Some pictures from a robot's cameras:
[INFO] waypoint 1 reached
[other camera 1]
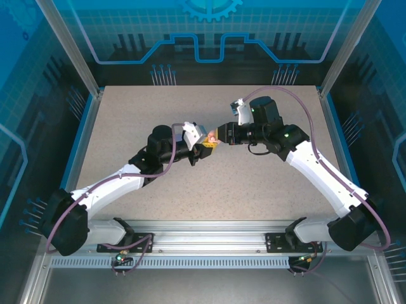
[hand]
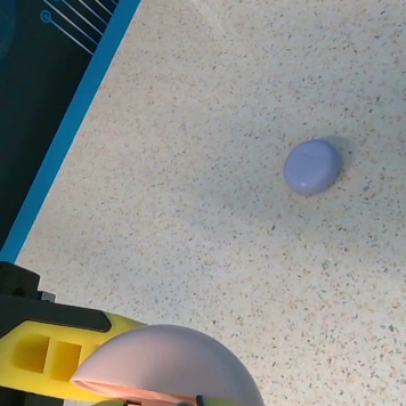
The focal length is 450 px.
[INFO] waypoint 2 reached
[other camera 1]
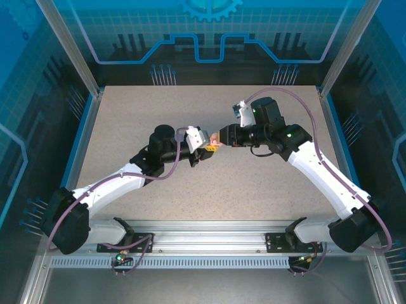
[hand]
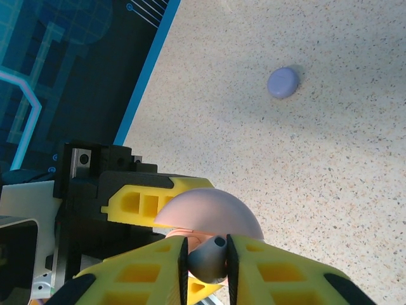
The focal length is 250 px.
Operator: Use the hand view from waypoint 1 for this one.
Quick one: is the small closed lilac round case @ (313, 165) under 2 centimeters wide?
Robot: No.
